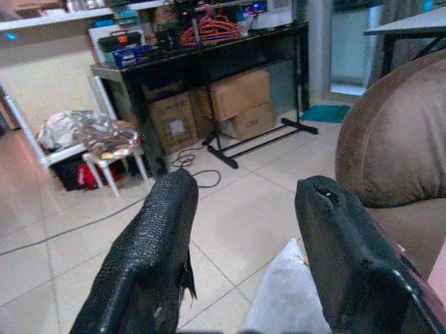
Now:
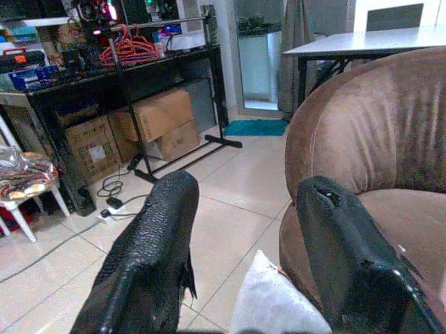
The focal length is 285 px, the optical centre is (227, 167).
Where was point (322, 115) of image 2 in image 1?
[385, 103]
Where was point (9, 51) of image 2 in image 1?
[115, 33]
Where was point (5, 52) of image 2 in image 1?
[111, 34]
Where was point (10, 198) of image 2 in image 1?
[102, 158]
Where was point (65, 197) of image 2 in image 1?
[145, 162]
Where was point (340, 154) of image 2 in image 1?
[402, 150]
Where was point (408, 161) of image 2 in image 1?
out of view
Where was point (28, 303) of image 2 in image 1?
[105, 245]
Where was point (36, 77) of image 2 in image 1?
[133, 55]
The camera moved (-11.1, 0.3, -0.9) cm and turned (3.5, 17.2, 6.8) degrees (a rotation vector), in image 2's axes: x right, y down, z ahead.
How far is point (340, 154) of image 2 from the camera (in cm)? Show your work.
Match in image 1: (402, 150)
Lens distortion: small
Without the rotation = (402, 150) rotated by (-3.5, -17.2, -6.8) degrees = (298, 155)
Disparity in x = 298 − 340 = -42 px
Pixels from centre = 298 − 227 = 71 px
Depth = (focal length × move right − pixels from centre × move ahead) / disparity = (285 × (-11.1) − 71 × (-0.9)) / (-42) = (-3163.5 − (-63.9)) / (-42) = -3099.6 / (-42) = 73.8 cm
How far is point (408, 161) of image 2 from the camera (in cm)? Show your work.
Match in image 1: out of view, so can't triangulate
Estimated depth ≈ 79.4 cm
